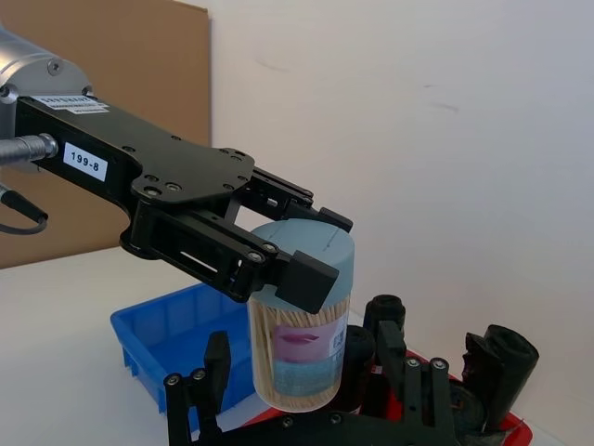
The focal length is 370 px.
[request] Which one is more distant from the lens: the spot at (520, 235) or the spot at (432, 163)? Tell me briefly.
[reply] Farther: the spot at (432, 163)
[request] Distance of the spot at (276, 185) from the lens? Measure in cm. Tell me briefly.
[reply] Maybe 19.7 cm.
[request] Any idea how far the spot at (432, 163) is from the spot at (157, 214)? Measure in cm. Tell me briefly.
[reply] About 43.1 cm.
[request] Let me know the depth of the spot at (177, 21). Measure in cm. Tell me briefly.
[reply] The camera is 76.4 cm from the spot at (177, 21).
